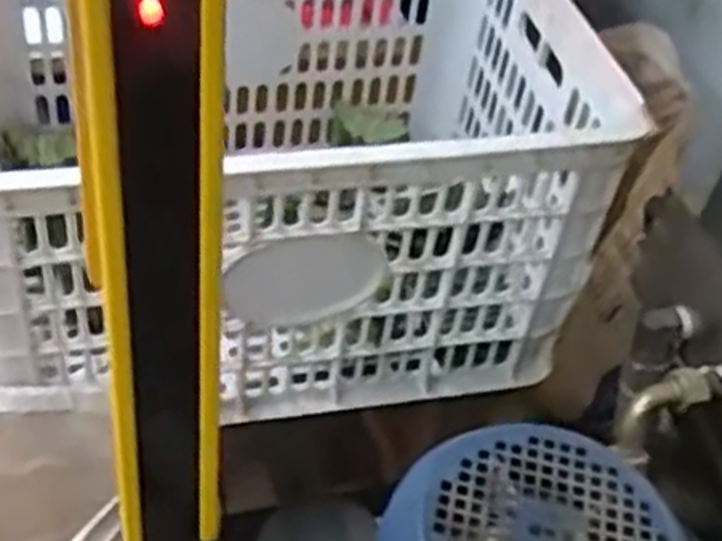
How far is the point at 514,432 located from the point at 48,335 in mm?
328

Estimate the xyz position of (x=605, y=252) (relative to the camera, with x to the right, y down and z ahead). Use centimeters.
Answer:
(24.8, -1.9, 102.9)

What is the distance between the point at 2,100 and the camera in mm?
930

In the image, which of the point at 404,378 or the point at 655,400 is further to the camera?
the point at 404,378

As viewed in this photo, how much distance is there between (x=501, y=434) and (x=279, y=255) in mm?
192

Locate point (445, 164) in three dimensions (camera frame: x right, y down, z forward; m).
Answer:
(0.056, -0.071, 0.661)

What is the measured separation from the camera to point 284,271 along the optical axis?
0.713 m

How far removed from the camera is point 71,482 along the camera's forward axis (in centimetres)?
79.7

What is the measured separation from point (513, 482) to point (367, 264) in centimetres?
18.6

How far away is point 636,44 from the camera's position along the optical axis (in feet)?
3.677

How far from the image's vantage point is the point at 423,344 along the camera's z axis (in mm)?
818

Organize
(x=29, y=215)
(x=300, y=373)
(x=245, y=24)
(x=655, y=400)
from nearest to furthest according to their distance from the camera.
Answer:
(x=29, y=215), (x=655, y=400), (x=300, y=373), (x=245, y=24)

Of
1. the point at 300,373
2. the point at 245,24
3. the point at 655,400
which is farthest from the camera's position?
the point at 245,24

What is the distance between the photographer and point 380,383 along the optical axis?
84.8 cm

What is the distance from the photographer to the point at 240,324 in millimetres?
746

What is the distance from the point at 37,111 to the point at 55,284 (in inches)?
13.58

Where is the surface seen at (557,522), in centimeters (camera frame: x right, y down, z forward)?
(11.9, 15.3, 62.3)

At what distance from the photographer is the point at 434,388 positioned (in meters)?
0.858

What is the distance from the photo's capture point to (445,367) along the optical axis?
84.9cm

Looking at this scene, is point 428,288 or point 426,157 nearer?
point 426,157

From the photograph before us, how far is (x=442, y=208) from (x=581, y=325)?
411 millimetres

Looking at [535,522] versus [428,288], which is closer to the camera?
[535,522]

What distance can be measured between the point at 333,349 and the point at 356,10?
1.119 feet
